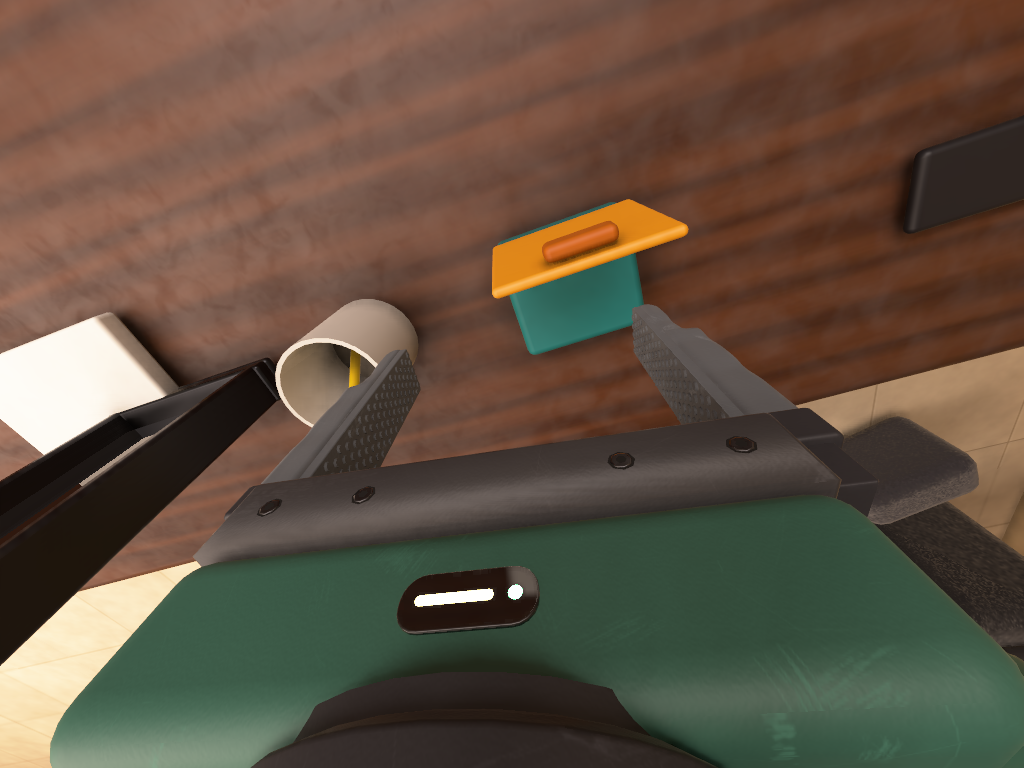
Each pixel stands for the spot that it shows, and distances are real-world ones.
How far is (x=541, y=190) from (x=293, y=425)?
1.439ft

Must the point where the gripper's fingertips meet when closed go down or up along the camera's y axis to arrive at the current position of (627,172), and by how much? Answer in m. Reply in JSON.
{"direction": "up", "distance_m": 0.194}

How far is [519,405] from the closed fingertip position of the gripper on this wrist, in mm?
318

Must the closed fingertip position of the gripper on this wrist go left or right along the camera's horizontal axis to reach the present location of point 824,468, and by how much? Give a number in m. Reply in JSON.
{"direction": "right", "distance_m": 0.044}

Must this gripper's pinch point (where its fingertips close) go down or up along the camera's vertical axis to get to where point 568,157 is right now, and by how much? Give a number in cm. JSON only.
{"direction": "up", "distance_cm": 20.5}

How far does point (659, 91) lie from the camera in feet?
1.112

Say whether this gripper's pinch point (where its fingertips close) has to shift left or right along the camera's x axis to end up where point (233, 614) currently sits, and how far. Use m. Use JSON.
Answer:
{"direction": "left", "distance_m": 0.045}

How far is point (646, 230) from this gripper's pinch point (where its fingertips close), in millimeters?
131

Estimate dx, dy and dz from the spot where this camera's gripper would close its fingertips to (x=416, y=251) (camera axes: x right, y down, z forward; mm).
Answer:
(-108, -128, 218)

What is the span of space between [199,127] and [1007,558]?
2.389 m

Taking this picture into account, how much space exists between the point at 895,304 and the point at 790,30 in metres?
0.322

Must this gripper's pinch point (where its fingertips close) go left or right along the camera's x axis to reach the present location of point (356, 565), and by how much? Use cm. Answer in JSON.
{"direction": "left", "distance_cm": 2.8}

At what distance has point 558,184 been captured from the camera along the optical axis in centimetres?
37.4

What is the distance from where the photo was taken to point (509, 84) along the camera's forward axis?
1.100ft

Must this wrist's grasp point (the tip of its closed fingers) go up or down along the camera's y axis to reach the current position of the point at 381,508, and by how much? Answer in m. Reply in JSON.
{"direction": "down", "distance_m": 0.040}

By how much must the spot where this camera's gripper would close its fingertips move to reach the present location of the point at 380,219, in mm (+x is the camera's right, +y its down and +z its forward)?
(-141, -156, 203)

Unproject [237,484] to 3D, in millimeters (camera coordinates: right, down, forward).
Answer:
(-416, 152, 562)

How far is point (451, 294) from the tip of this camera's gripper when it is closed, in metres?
0.267

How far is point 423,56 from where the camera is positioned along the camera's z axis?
325mm

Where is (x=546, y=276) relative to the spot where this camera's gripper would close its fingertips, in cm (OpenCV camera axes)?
(1.9, -5.3, 5.6)
